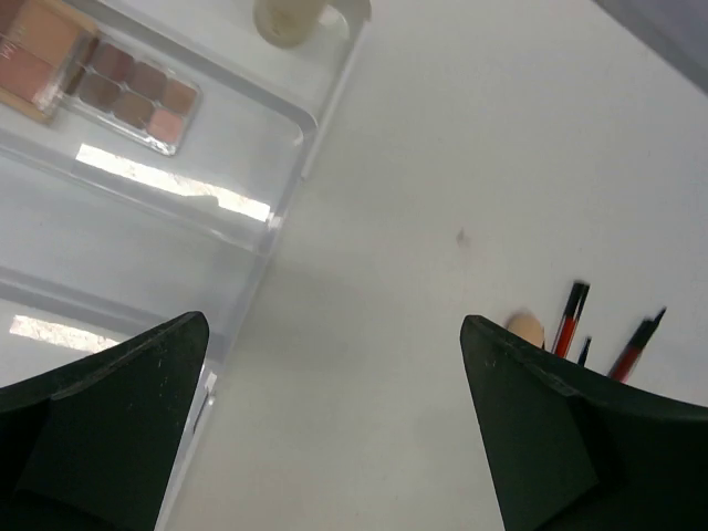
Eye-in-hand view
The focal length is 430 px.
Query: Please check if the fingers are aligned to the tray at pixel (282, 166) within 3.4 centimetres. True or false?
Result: false
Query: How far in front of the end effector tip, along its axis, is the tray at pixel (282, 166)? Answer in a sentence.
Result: To be level with the tray at pixel (282, 166), the gripper must still advance 18.2 centimetres.
